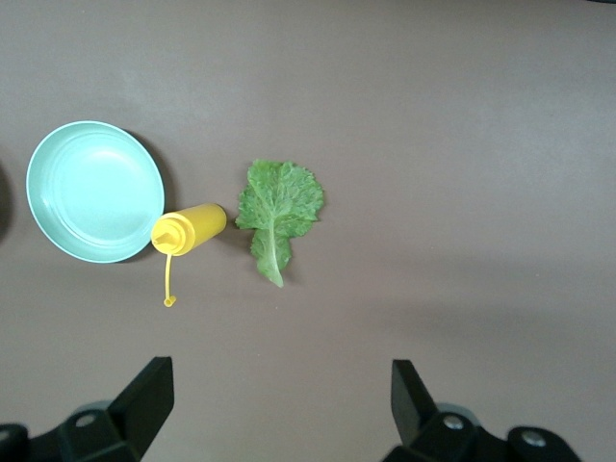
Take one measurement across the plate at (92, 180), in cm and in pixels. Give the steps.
True span ≈ 19.6 cm
Edge pixels: (65, 251), (122, 130)
Apparent span = √((122 - 65)² + (251 - 130)²) = 134 px
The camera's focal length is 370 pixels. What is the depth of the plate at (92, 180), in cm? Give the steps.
Distance = focal length × true span / apparent span = 370 × 19.6 / 134 = 54.1 cm
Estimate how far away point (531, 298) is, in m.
0.533
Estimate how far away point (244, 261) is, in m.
0.548
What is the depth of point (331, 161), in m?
0.515
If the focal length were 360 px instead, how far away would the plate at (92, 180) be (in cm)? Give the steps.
Distance = focal length × true span / apparent span = 360 × 19.6 / 134 = 52.7 cm
